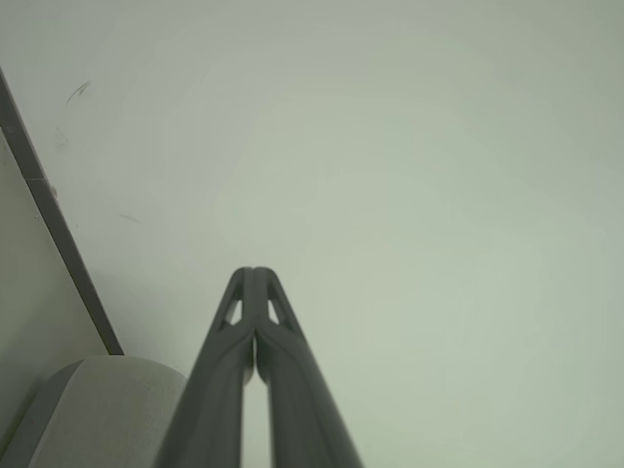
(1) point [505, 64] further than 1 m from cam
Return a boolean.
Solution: false
